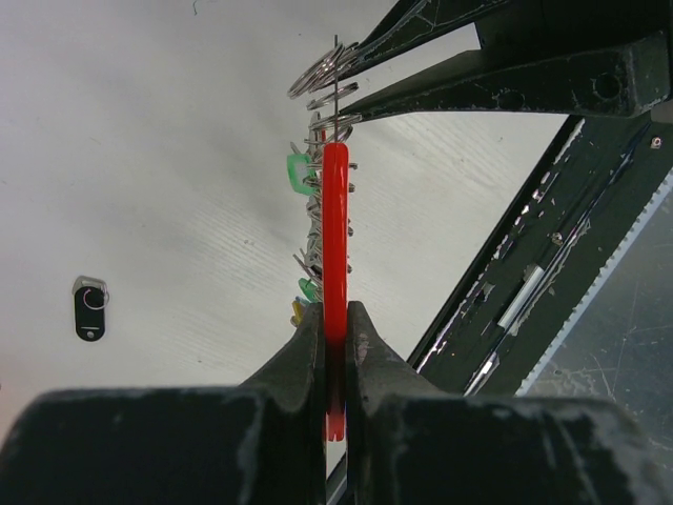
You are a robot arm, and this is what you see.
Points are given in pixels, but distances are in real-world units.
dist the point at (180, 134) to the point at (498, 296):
320 mm
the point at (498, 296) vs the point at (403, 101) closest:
the point at (403, 101)
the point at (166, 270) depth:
337 mm
